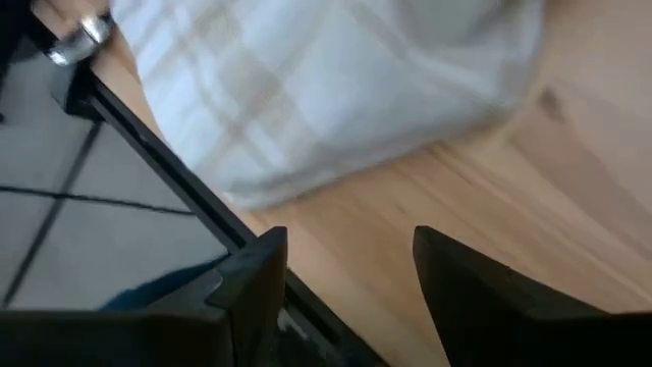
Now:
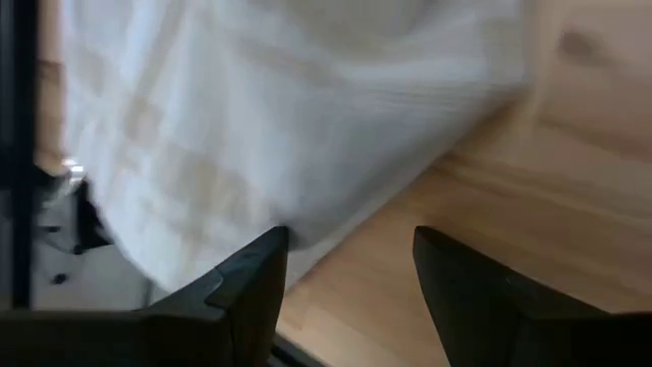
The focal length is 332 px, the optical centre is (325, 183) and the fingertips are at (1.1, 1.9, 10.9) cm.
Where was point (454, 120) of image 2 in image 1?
[464, 117]
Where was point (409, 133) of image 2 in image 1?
[438, 112]
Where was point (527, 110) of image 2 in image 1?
[503, 131]
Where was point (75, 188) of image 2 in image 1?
[88, 53]
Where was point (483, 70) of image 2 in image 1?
[494, 90]
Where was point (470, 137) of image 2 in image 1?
[462, 134]
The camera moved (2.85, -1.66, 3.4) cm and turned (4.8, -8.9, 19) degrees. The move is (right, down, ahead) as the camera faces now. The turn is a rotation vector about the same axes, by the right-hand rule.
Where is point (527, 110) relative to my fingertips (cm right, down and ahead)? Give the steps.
Same point in image 1: (503, 131)
Lens distortion: small
Without the rotation = (503, 131) rotated by (-4.8, 8.9, -19) degrees = (546, 87)
Shift in y = 87 - 110 = -23 px
Pixels from centre = 87 - 183 = -96 px
Depth = (focal length * move down - pixels from centre * move ahead) / shift = (332 * (-1.66) - (-96) * 3.4) / (-23) = (-551.12 - (-326.4)) / (-23) = -224.72 / (-23) = 9.8 cm
Right of the camera = (x - centre x) * depth / focal length = (527 - 325) * 9.8 / 332 = 6.0 cm
Down from the camera = (y - centre y) * depth / focal length = (110 - 183) * 9.8 / 332 = -2.2 cm
From the fingertips = (right, down, depth) - fingertips = (6.0, -2.2, 9.8) - (1.1, 1.9, 10.9) = (4.9, -4.1, -1.1) cm
Is that point where the fingertips would close? no
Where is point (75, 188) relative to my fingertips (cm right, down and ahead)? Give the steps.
Same point in image 1: (88, 53)
Lens distortion: small
Without the rotation = (88, 53) rotated by (-4.8, 8.9, -19) degrees = (140, 160)
Shift in x = 140 - 75 = 65 px
Pixels from centre = 140 - 325 = -185 px
Depth = (focal length * move right - pixels from centre * move ahead) / shift = (332 * 2.85 - (-185) * 3.4) / 65 = (946.2 - (-629)) / 65 = 1575.2 / 65 = 24.2 cm
Right of the camera: about -18.4 cm
Down from the camera: about 0.4 cm
From the fingertips = (right, down, depth) - fingertips = (-18.4, 0.4, 24.2) - (1.1, 1.9, 10.9) = (-19.5, -1.5, 13.3) cm
Is that point where the fingertips would close? no
